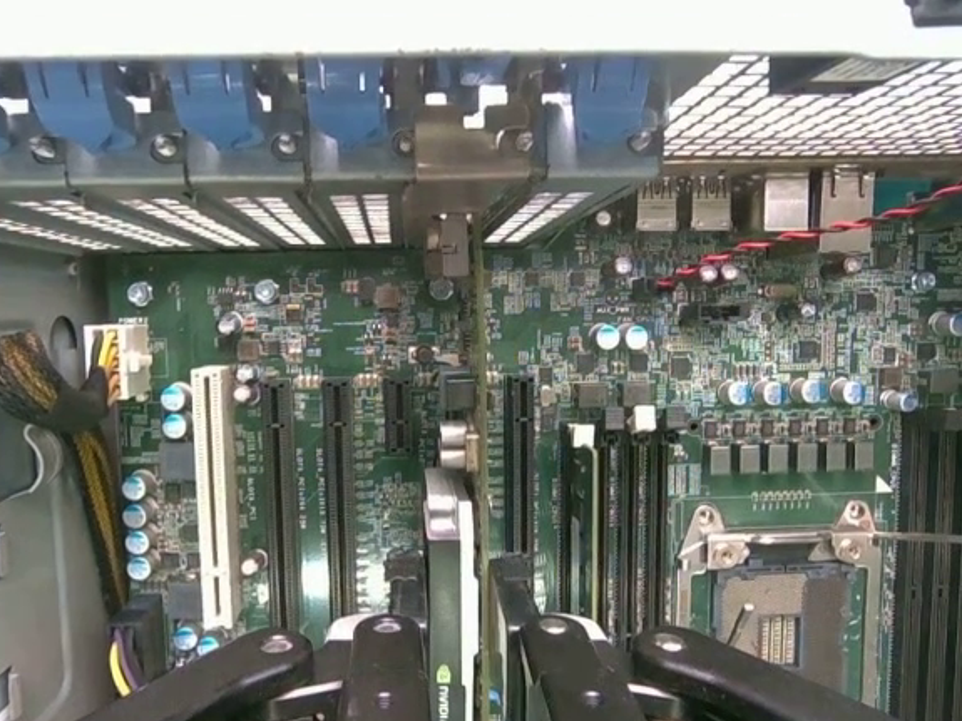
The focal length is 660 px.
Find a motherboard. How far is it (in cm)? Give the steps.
Pixel: (673, 415)
Opposite edges: (121, 454), (903, 465)
Size in pixels = √((903 - 121)² + (465 - 454)²) = 782 px
True size ≈ 27.5 cm
Distance from the camera = focal length × true size / size in pixels = 660 × 27.5 / 782 = 23.2 cm
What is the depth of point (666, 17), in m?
0.073
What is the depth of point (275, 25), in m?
0.071
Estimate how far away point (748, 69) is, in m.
0.121
